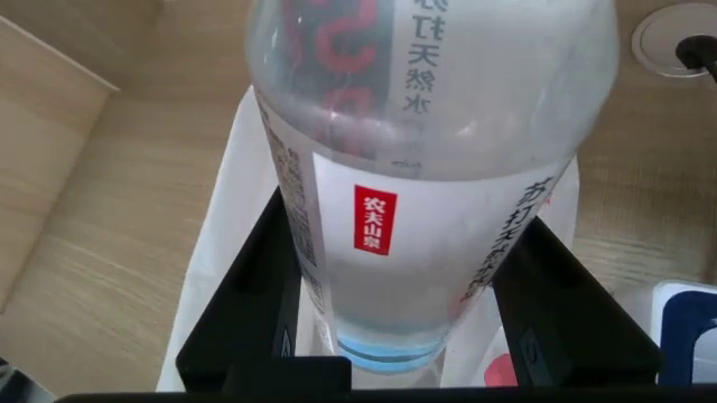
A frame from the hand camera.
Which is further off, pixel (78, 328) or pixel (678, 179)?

Pixel (78, 328)

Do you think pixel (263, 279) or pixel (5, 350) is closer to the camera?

Pixel (263, 279)

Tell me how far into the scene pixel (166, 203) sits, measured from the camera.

373 mm

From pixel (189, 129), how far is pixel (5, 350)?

307 mm

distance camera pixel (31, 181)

417 mm

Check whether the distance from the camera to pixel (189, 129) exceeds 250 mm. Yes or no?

Yes

